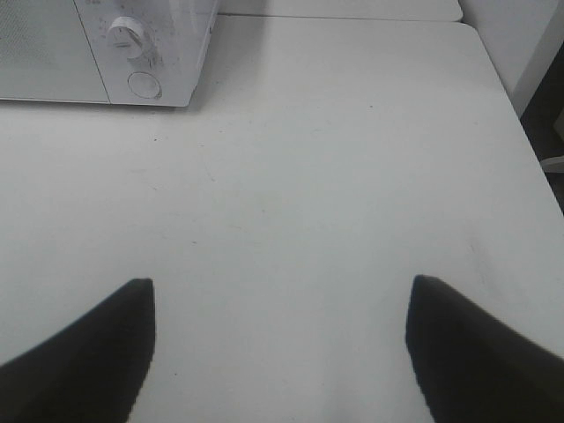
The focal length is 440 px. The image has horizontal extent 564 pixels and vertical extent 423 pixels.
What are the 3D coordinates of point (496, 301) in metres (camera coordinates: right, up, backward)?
(0.186, -0.093, -0.385)

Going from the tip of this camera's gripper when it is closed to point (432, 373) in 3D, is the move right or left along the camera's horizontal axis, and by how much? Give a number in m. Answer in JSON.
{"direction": "right", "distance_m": 0.036}

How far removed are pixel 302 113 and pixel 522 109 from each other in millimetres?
302

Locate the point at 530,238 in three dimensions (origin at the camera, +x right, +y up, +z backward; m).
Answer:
(0.240, -0.042, -0.429)

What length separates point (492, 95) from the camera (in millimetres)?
575

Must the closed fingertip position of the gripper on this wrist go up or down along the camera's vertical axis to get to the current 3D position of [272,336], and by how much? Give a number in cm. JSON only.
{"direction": "down", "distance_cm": 8.5}

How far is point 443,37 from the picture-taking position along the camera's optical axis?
664mm

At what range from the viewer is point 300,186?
1.531 feet

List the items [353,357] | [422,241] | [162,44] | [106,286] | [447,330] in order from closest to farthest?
[447,330], [353,357], [106,286], [422,241], [162,44]

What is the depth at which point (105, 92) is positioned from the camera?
51.0cm

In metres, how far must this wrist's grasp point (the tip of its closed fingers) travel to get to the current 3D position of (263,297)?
0.270

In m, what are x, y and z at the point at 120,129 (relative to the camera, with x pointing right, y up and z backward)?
(-0.190, 0.077, -0.520)

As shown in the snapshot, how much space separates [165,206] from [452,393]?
385 mm

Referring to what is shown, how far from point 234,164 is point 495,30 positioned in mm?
429

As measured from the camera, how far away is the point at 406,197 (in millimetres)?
459

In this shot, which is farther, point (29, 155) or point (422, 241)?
point (29, 155)

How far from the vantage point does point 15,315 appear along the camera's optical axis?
37.3 cm

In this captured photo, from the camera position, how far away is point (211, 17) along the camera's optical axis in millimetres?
631

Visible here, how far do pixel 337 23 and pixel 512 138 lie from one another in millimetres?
315

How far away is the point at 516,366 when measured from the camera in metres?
0.076

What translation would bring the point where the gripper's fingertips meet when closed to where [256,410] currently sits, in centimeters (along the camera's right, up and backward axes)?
(-1.9, -12.7, -20.7)

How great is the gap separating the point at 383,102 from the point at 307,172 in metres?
0.160

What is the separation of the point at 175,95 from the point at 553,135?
1.283m

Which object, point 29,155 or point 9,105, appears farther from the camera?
point 9,105

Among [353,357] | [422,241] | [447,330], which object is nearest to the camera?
[447,330]

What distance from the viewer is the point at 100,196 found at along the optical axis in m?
0.456
